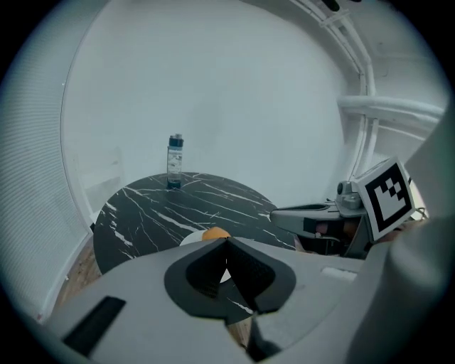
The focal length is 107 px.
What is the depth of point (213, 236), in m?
0.235
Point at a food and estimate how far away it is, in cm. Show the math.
Location: (215, 234)
Edges: (202, 234), (226, 231)
Size in pixels = √((226 - 202)² + (234 - 231)²) = 24 px
True size ≈ 5.8 cm
Distance from the camera = focal length × true size / size in pixels = 107 × 5.8 / 24 = 25.9 cm
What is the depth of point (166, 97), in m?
0.594
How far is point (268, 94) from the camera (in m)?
0.739
